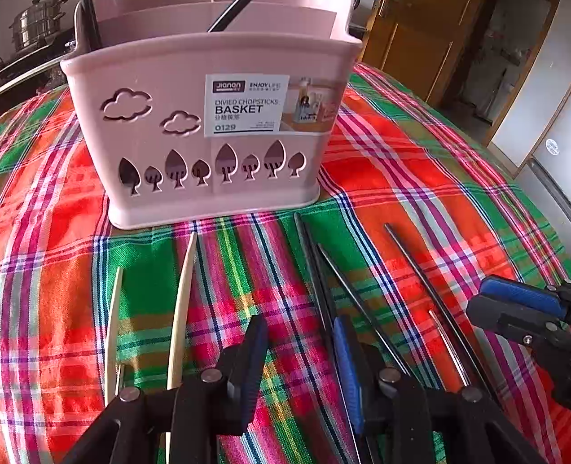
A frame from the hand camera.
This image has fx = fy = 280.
Tell me the distance between the surface at (455, 87) and the surface at (221, 186).
About 3389 millimetres.
Which is at a greater distance from the camera, the surface at (102, 144) or the surface at (448, 168)?
That would be the surface at (448, 168).
Tell me how far into the scene the surface at (76, 194) sits, measured from the camera.
163 millimetres.
How far is the surface at (102, 144) away from the surface at (448, 168)?
That's roughly 299 millimetres.
Okay, the surface at (267, 420) versus the surface at (455, 87): which one's closer to the camera?
The surface at (267, 420) is nearer the lens.
what is distance of the surface at (265, 429) to the camera
Somewhere near 97 millimetres.
